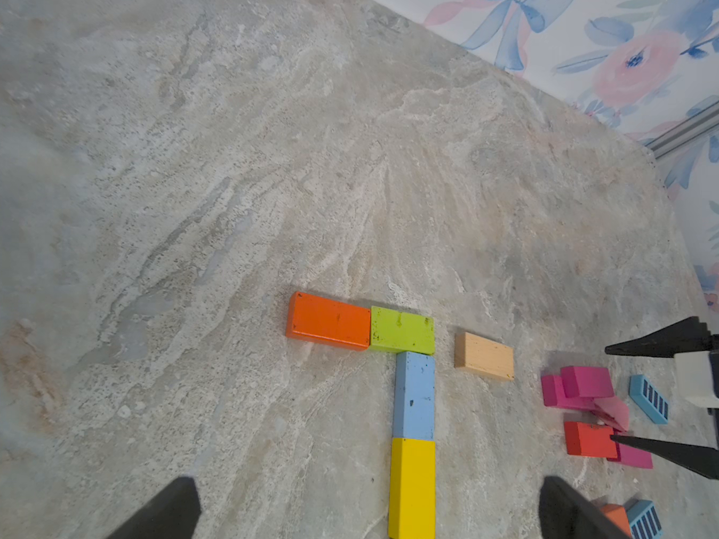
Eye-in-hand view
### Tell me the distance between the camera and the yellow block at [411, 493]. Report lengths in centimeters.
about 24.9 cm

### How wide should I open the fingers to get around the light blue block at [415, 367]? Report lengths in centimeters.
about 3.0 cm

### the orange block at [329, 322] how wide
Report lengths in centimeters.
about 3.0 cm

